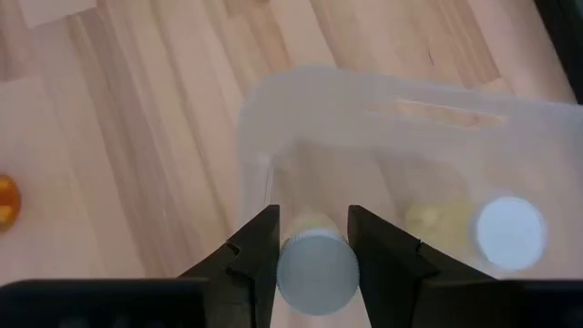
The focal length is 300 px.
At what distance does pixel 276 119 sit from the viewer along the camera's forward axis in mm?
173

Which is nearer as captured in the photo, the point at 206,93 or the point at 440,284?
the point at 440,284

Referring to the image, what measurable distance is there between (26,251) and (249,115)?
0.476 ft

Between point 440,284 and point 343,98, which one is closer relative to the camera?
point 440,284

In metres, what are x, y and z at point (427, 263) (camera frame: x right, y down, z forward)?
(0.030, 0.021, 0.064)

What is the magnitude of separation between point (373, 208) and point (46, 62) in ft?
0.682

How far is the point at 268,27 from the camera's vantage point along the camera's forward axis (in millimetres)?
176

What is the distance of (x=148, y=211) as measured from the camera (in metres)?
0.167

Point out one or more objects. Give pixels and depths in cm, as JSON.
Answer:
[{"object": "held bottle", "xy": [317, 268], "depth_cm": 8.9}]

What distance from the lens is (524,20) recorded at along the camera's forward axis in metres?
0.186

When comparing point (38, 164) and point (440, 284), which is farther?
point (38, 164)

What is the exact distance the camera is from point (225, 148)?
17.1 centimetres

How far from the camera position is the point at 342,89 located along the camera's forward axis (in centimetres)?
17.9

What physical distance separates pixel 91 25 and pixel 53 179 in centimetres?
9.2

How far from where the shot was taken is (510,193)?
179 mm

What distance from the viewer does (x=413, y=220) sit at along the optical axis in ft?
0.561

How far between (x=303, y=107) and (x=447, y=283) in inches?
5.36

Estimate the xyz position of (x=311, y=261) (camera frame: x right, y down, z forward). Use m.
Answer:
(0.006, 0.028, 0.089)
